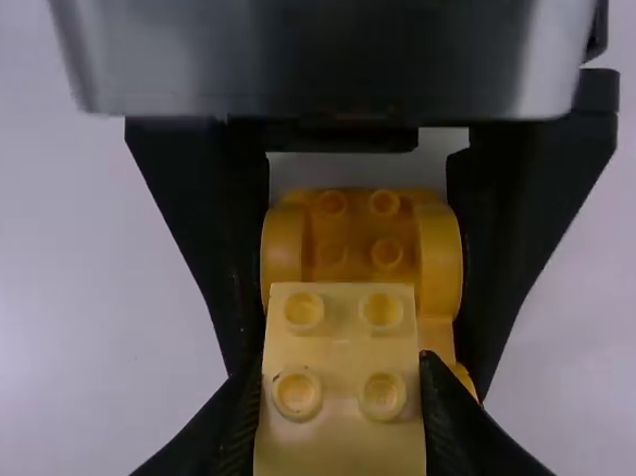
Operator: How far are the pincers' tips from the studded yellow block at column 340, row 410 in inches? Leave out the unit.
Robot: 0.5
